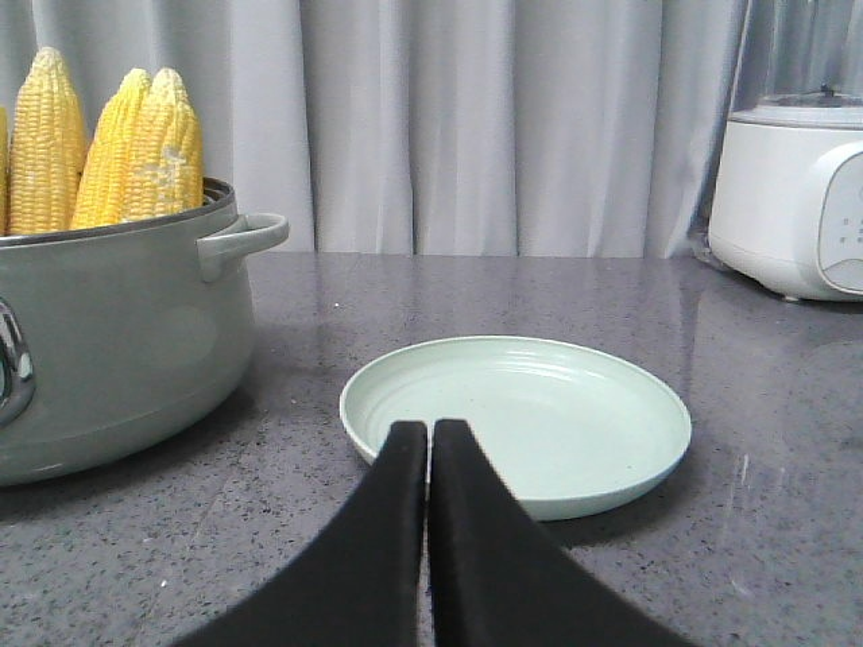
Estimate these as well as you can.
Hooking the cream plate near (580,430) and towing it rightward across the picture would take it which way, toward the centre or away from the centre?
away from the centre

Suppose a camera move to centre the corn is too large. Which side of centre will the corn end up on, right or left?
right

